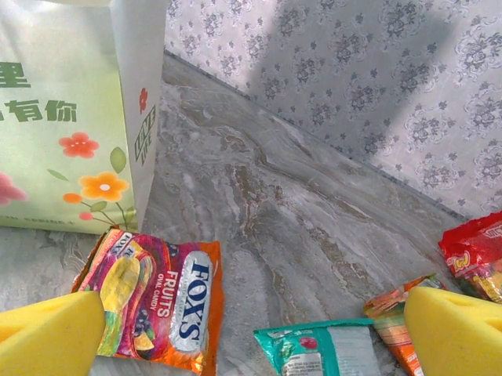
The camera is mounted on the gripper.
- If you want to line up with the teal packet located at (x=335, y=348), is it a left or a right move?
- right
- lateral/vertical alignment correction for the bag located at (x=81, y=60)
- 0.12 metres left, 0.06 metres up
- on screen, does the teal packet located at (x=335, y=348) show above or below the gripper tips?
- below
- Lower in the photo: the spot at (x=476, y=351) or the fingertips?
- the spot at (x=476, y=351)
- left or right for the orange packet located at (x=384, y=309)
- right
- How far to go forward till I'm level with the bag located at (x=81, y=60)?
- 0.15 metres
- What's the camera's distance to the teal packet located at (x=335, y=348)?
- 0.29 metres
